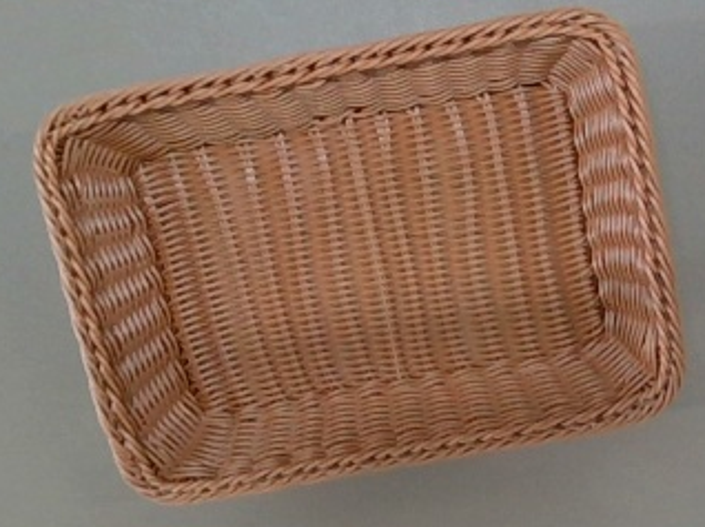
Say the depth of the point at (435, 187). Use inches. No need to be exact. 21 in
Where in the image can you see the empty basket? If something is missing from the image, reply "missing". (96, 269)
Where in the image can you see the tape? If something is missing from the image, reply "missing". missing
